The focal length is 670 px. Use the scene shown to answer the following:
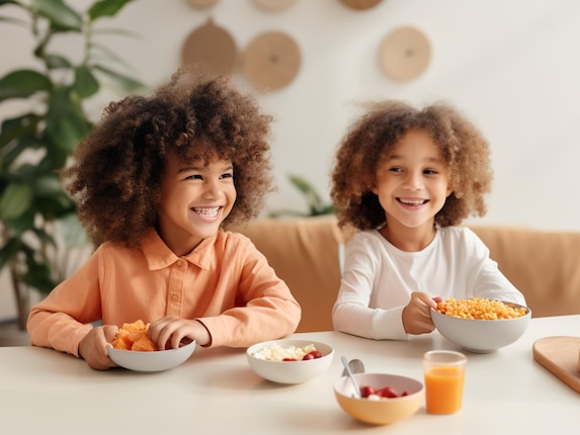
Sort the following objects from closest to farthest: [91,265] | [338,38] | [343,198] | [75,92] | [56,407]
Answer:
[56,407], [91,265], [343,198], [75,92], [338,38]

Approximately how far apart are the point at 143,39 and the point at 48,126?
0.92 metres

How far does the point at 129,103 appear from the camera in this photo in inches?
58.2

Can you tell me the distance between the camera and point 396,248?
1.71 metres

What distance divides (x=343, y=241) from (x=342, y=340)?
83 cm

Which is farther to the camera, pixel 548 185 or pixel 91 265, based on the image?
pixel 548 185

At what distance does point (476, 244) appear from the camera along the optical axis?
1729mm

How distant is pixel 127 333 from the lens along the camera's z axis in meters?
1.22

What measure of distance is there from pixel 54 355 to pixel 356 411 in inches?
26.7

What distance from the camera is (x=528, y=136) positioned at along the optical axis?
3754 millimetres

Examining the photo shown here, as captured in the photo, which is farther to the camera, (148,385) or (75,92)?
(75,92)

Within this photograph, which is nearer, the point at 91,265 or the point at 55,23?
the point at 91,265

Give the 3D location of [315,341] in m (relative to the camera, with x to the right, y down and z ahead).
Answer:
(0.05, 0.24, 1.29)

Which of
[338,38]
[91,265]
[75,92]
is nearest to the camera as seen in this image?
[91,265]

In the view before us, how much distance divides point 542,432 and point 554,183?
3150mm

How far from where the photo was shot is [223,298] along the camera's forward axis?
1508mm

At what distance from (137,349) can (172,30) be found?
2500mm

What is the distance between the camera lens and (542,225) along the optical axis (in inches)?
152

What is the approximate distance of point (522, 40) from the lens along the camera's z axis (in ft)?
12.1

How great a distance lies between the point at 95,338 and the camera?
47.9 inches

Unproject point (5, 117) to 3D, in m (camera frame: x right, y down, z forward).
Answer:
(-1.37, -0.48, 3.23)

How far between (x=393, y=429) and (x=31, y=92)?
2.26 metres

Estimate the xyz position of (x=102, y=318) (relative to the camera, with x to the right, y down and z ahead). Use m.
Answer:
(-0.42, 0.23, 1.52)
